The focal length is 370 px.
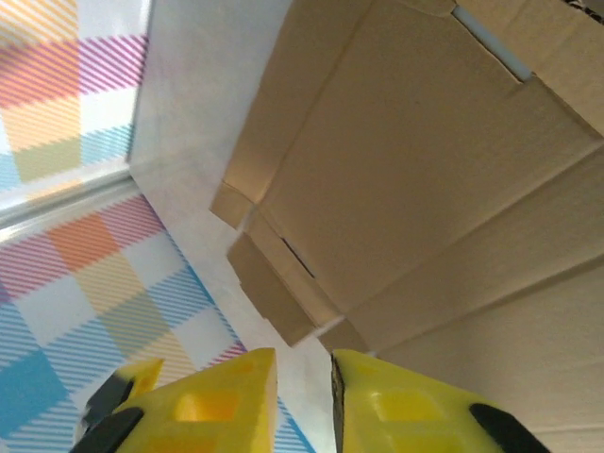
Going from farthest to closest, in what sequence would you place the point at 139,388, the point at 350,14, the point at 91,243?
the point at 91,243, the point at 139,388, the point at 350,14

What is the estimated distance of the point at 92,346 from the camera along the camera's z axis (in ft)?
1.963

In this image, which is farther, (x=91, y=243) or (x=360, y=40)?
(x=91, y=243)

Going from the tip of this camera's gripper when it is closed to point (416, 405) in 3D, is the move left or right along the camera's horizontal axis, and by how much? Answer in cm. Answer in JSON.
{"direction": "right", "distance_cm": 2.1}

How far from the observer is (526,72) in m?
0.197

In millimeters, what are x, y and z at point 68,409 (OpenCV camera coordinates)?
(-345, 273, 553)

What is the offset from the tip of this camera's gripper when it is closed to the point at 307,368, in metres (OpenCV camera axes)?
(0.012, 0.162, 0.426)

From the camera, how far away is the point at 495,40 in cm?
20.1

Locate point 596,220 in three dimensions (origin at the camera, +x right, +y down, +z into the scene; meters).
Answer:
(0.166, -0.004, 0.203)

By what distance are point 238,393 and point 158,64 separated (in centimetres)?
47.9

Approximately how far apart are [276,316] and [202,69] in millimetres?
303

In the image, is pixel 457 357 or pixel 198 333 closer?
pixel 457 357

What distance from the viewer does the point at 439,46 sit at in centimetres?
22.2

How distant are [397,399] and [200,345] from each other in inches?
26.00

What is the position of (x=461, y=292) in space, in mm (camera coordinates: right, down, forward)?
(127, 50, 286)

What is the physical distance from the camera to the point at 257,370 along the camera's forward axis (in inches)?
3.05

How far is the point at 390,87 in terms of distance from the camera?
0.839ft

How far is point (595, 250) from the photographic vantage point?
20.9 cm

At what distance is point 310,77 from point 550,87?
16.9 centimetres

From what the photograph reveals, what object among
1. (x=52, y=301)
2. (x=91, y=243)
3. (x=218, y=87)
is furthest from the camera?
(x=91, y=243)

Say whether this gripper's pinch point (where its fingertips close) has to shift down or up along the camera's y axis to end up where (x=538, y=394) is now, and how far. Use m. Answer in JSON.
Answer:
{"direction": "down", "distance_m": 0.090}

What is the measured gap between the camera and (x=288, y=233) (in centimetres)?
41.4

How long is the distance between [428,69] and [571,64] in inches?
2.96

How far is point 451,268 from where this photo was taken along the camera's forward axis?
11.14 inches

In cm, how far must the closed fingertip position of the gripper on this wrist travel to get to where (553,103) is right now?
19.7

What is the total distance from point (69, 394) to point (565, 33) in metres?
0.704

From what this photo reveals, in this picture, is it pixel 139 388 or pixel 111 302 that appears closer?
pixel 139 388
